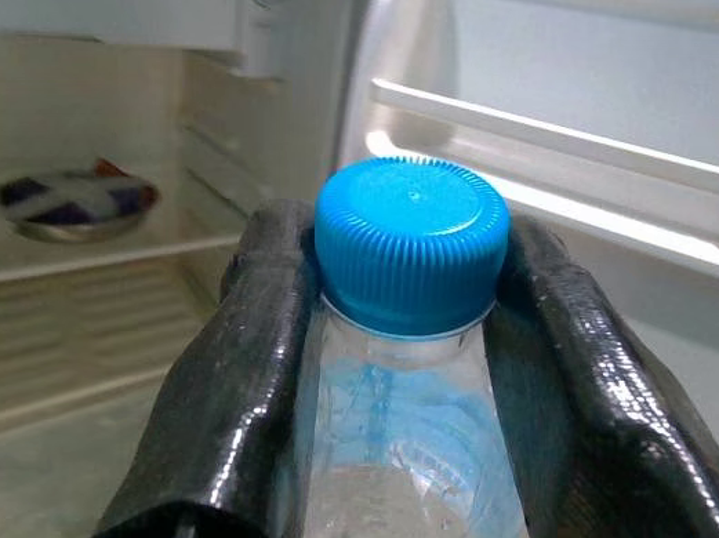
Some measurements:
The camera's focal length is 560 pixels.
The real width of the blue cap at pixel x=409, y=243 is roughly 2.8cm.
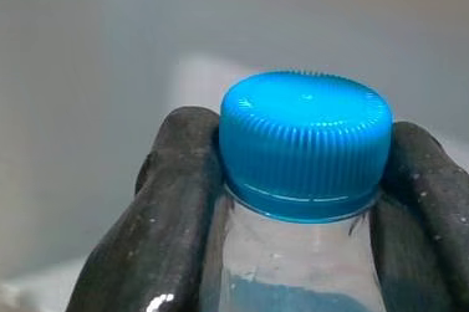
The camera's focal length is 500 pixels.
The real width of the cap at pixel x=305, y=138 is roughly 2.7cm.
